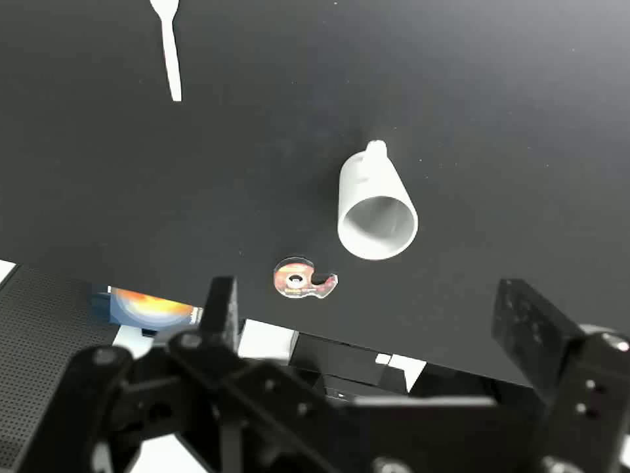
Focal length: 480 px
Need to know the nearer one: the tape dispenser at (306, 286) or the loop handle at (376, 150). That would be the loop handle.
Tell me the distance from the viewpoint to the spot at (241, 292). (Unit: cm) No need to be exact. The spot at (241, 292) sits about 75 cm away.
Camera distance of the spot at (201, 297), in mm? Around 761 mm.
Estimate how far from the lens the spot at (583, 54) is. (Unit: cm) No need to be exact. I'd estimate 56 cm.
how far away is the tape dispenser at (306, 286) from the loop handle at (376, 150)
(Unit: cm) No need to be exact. Somewhere around 24 cm.
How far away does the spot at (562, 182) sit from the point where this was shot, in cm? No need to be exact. Its depth is about 64 cm.
